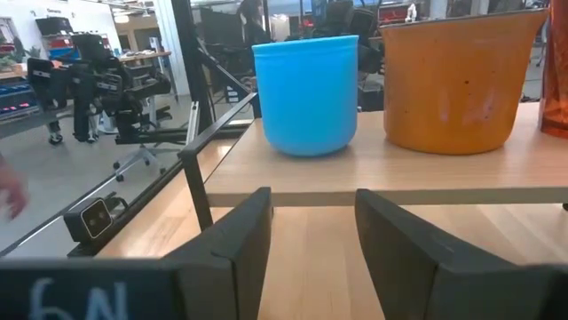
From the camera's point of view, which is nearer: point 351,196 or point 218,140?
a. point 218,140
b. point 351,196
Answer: b.
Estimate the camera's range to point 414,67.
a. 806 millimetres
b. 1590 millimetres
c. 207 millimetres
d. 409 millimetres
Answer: c.
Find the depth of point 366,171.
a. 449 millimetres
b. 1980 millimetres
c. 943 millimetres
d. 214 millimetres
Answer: d.
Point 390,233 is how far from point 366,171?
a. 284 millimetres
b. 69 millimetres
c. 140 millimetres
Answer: c.
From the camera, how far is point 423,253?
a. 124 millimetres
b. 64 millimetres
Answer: b.
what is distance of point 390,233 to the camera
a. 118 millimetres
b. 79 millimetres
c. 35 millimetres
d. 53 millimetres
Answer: b.
